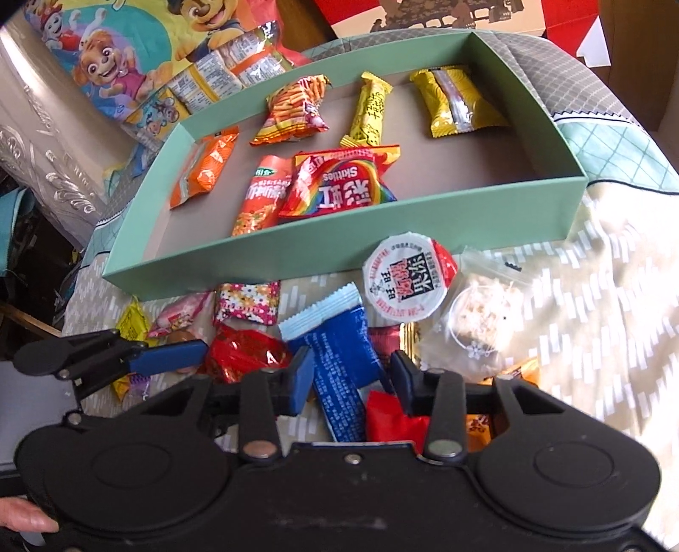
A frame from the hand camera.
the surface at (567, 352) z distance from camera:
144 millimeters.
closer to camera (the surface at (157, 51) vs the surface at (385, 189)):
The surface at (385, 189).
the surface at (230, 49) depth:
334 millimeters.
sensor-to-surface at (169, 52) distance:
320 millimeters.
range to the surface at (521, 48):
294 millimeters.
